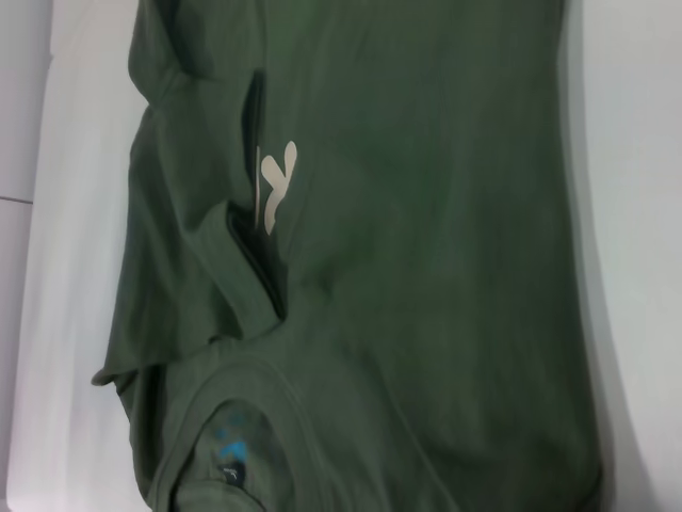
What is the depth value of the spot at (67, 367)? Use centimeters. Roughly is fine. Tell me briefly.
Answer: Estimated at 66 centimetres.
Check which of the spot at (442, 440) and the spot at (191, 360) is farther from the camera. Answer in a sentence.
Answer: My answer is the spot at (191, 360).
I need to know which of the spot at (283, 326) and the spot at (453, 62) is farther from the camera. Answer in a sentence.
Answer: The farther one is the spot at (283, 326).
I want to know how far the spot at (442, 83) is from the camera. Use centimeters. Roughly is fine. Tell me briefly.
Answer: Looks like 27 centimetres.
